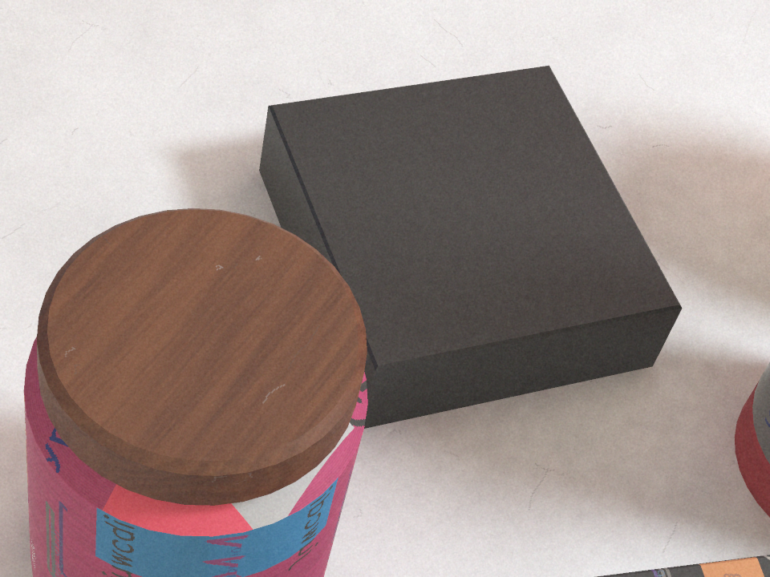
Prompt: What is the distance between the camera and the jar near (192, 402)? Report lengths in mm.
Response: around 301 mm

Prompt: what is distance of the box near (469, 238) to the camera
Report lengths in mm.
Response: around 425 mm

Prompt: Can you estimate how far the box near (469, 238) is from the jar near (192, 402)? Report lengths in mm.
Response: around 142 mm

